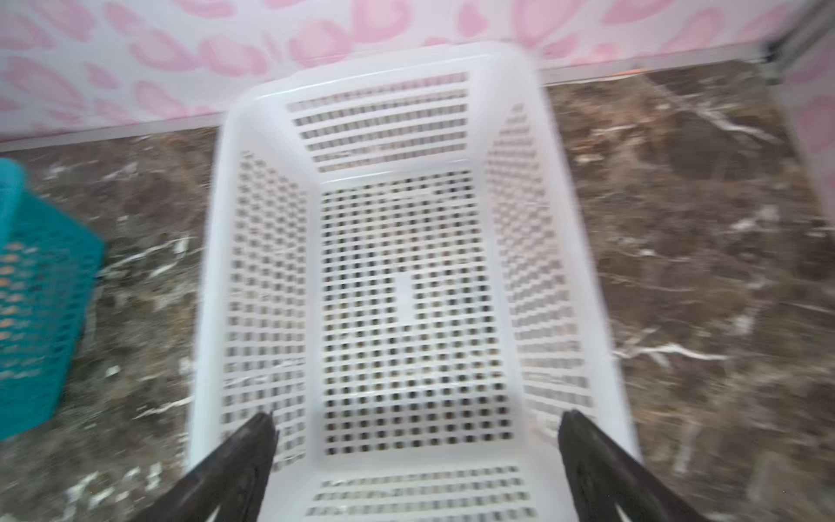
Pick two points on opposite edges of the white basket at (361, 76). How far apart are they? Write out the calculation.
Actual size: about 27.2 cm
Edge pixels: (202, 282), (596, 282)
Size in the image = 596 - 202 = 394 px
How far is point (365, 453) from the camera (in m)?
0.27
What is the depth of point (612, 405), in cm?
17.4
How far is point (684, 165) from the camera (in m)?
0.31
